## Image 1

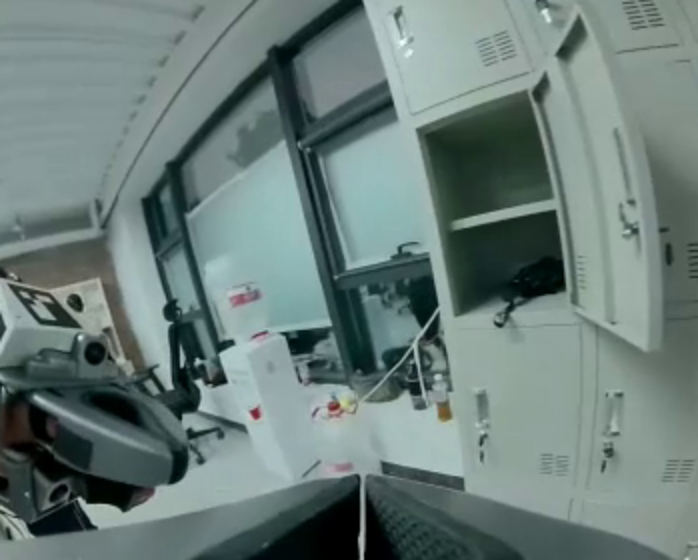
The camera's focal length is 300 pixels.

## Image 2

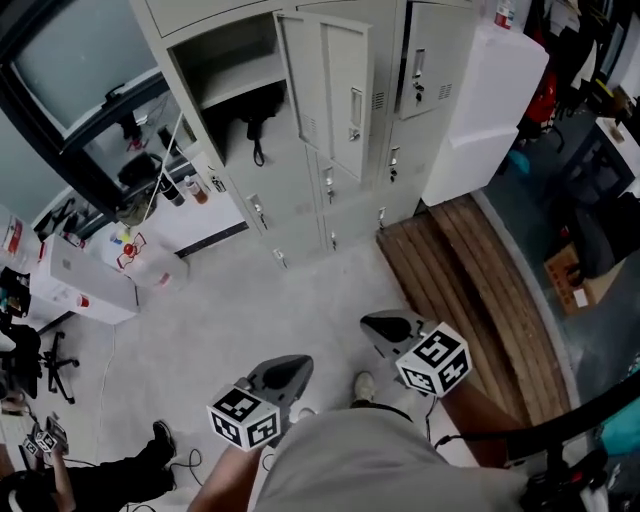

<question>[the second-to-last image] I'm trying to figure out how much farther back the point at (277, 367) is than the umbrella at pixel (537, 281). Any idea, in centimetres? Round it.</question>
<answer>93 centimeters</answer>
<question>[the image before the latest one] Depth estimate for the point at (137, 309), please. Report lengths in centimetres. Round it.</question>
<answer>337 centimeters</answer>
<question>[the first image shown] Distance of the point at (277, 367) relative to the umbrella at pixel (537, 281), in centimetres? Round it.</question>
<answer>135 centimeters</answer>
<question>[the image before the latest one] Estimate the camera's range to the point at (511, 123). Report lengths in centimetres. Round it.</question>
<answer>64 centimeters</answer>
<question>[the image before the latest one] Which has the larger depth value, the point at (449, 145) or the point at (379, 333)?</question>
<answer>The point at (379, 333)</answer>
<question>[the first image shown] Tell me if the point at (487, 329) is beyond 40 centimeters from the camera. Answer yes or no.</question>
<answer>Yes</answer>
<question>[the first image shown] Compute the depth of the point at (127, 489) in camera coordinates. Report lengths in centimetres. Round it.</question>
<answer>15 centimeters</answer>
